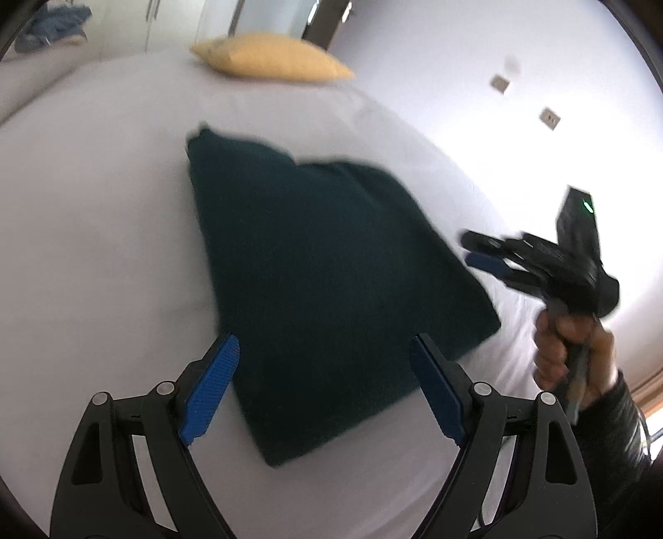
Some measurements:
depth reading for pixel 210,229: 20.3 cm.
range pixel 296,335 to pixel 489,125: 154.5 cm.
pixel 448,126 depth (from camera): 124.5 cm.
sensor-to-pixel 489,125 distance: 104.8 cm.
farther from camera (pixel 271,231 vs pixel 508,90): Pixel 508,90.
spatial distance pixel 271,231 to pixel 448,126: 154.2 cm.
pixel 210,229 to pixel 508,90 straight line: 159.7 cm.
